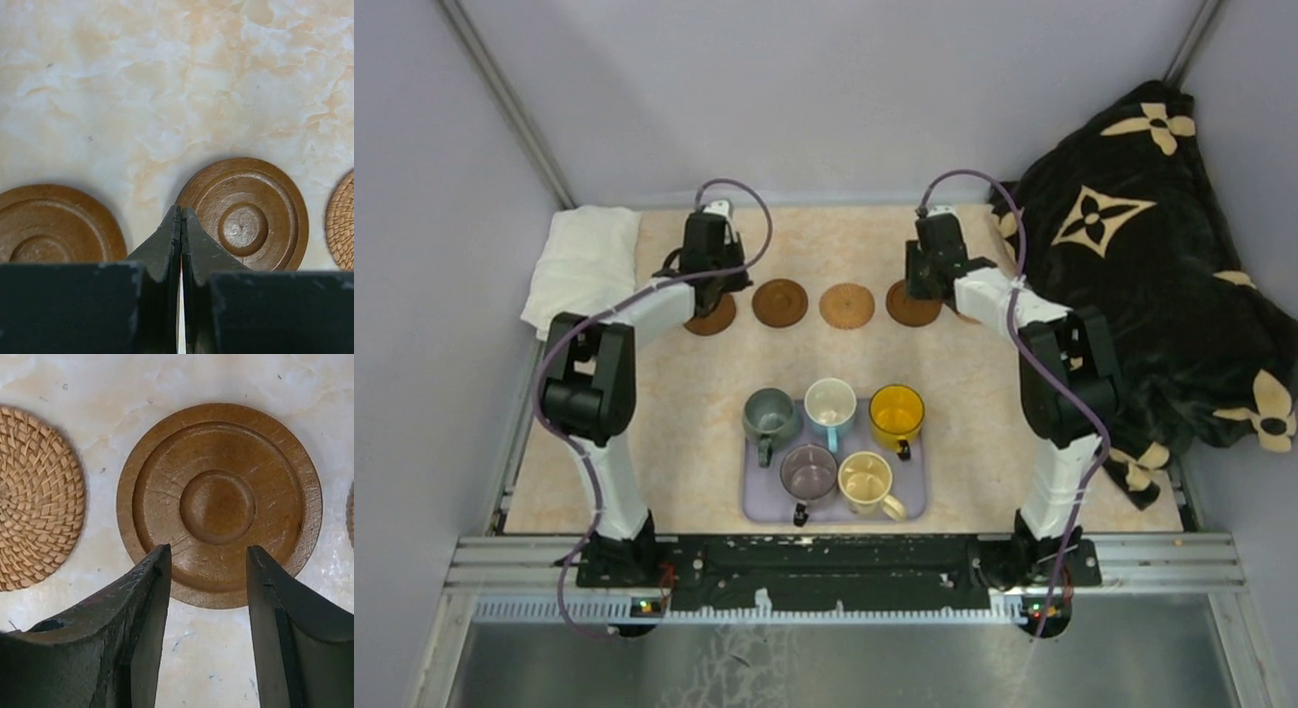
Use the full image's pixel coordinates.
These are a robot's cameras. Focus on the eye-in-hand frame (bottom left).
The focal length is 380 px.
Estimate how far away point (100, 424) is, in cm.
21.1
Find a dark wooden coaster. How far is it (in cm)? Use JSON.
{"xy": [218, 500], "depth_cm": 20.4}
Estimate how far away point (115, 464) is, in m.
0.212
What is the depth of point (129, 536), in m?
0.206
